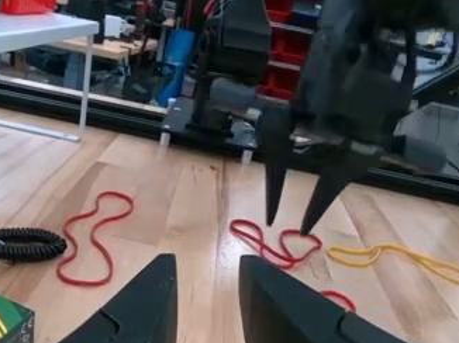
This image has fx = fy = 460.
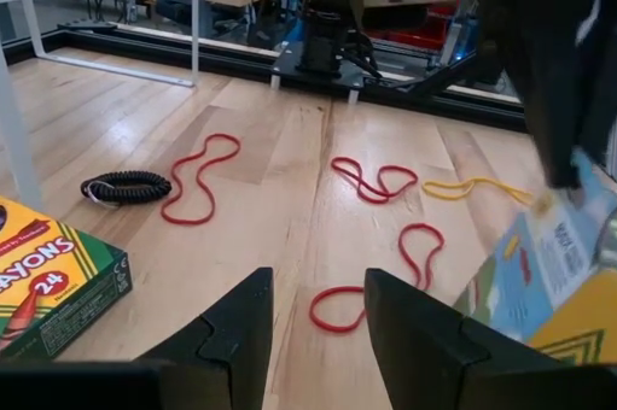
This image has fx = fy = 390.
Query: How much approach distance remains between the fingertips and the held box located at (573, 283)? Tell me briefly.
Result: I'd say 0.4 inches.
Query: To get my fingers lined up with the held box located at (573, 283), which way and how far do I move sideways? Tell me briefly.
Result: Close to 3.1 inches right.
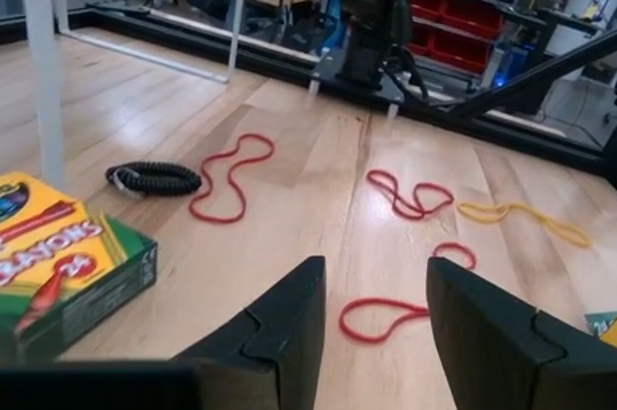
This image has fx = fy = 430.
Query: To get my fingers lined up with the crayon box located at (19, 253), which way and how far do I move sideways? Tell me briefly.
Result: Roughly 5.9 inches left for the crayon box located at (19, 253).
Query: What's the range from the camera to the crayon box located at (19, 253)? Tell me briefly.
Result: The crayon box located at (19, 253) sits about 7.3 inches away.
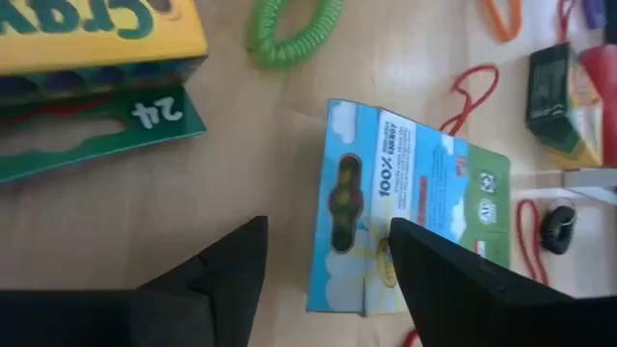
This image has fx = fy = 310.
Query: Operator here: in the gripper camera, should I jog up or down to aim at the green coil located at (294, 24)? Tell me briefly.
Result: Move up in the image.
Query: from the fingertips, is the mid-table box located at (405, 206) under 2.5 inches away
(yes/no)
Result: yes
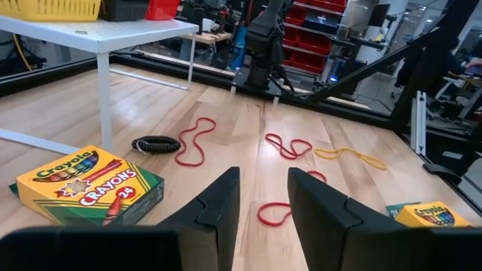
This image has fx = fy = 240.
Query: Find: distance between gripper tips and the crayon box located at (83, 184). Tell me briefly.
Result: The gap is 7.1 inches.
